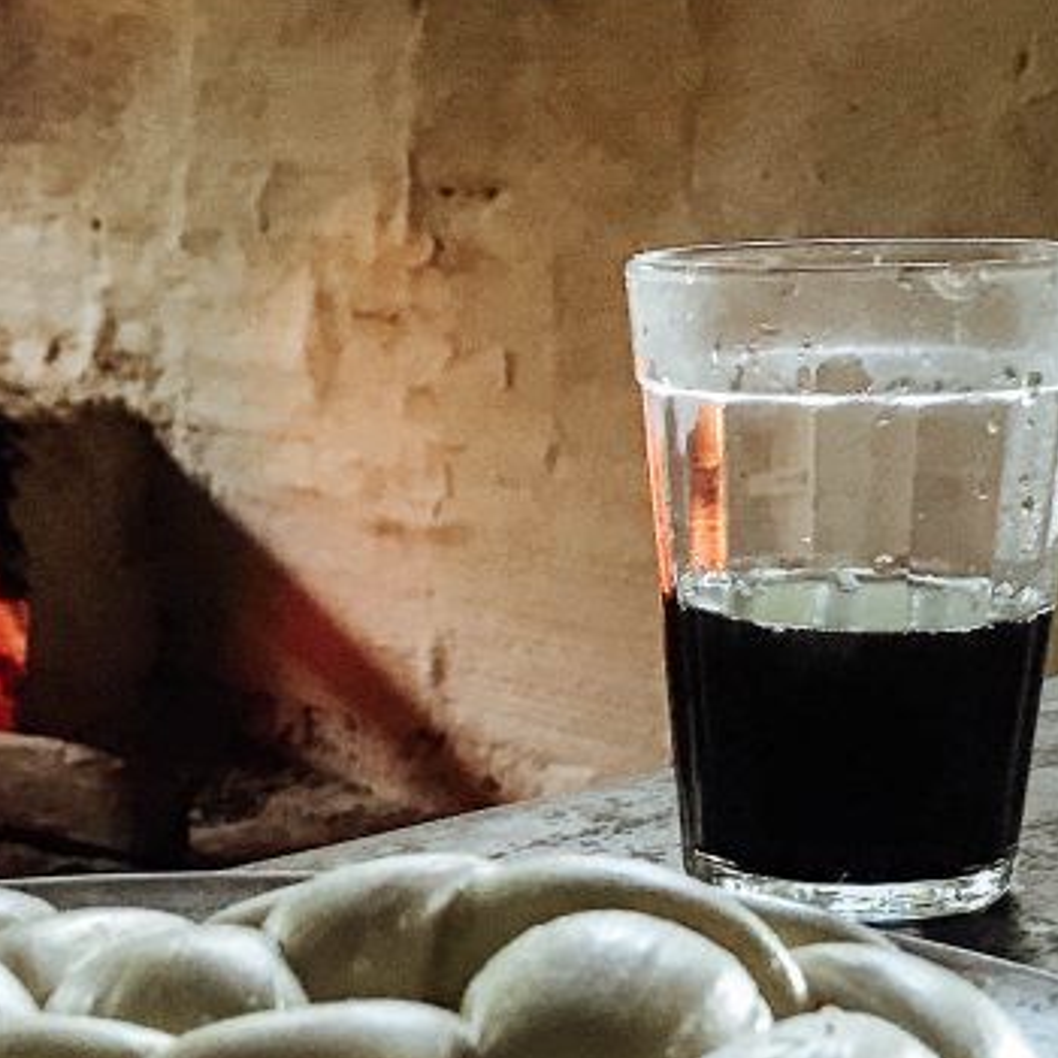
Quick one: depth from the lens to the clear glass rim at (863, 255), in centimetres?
Roughly 57.8cm from the viewpoint.
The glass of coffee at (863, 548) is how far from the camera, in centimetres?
57.0cm from the camera.
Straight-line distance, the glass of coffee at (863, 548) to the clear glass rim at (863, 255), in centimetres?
Approximately 4.3cm.
